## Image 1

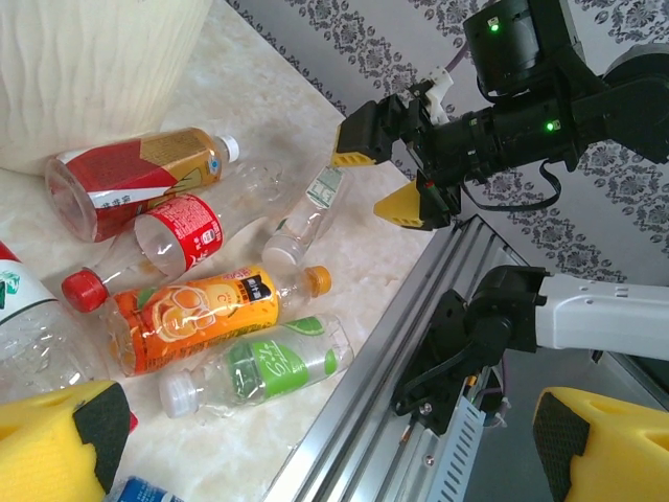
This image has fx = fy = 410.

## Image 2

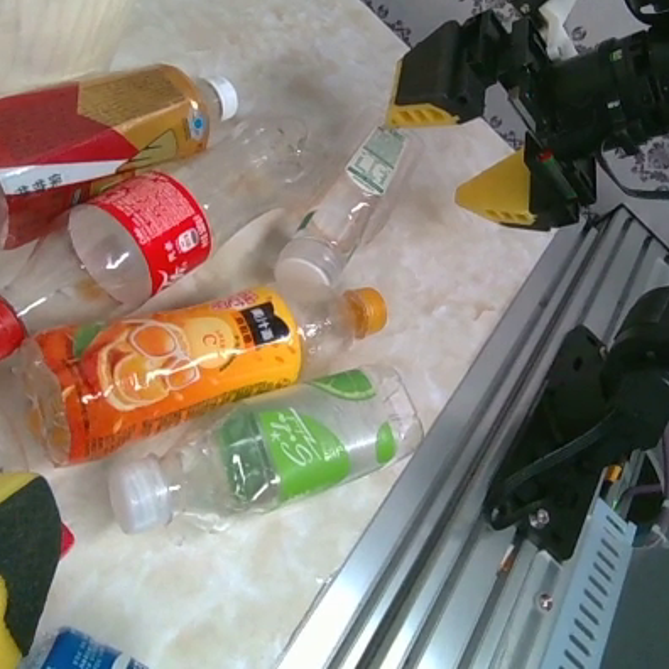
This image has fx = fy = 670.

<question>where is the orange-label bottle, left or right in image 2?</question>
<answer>left</answer>
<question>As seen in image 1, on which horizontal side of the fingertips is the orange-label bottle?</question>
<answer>left</answer>
